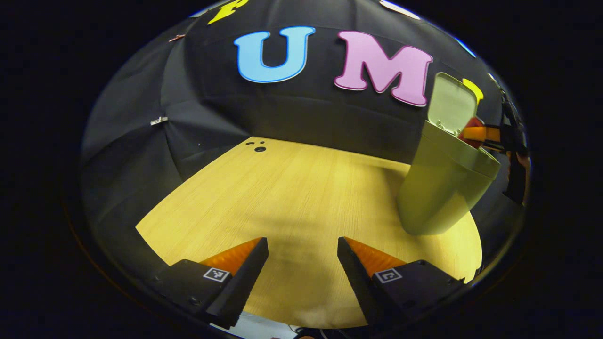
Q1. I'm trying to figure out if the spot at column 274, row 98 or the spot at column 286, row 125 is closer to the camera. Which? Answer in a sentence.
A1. In this photo, of the spot at column 274, row 98 and the spot at column 286, row 125, the one closer to the camera is the spot at column 274, row 98.

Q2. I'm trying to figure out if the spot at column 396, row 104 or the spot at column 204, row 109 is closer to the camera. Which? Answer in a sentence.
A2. In this photo, of the spot at column 396, row 104 and the spot at column 204, row 109, the one closer to the camera is the spot at column 396, row 104.

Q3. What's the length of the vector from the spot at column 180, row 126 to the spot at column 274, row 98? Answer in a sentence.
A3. Between the spot at column 180, row 126 and the spot at column 274, row 98, the distance is 51.1 centimetres.

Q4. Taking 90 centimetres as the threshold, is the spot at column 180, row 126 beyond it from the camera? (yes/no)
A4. No.

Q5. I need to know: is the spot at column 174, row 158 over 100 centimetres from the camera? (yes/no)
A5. No.

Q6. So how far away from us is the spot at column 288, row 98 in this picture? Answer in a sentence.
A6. The range from the camera to the spot at column 288, row 98 is 53.6 centimetres.

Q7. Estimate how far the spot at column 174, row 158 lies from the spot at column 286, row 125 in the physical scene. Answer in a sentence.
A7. The spot at column 286, row 125 and the spot at column 174, row 158 are 63.4 centimetres apart.

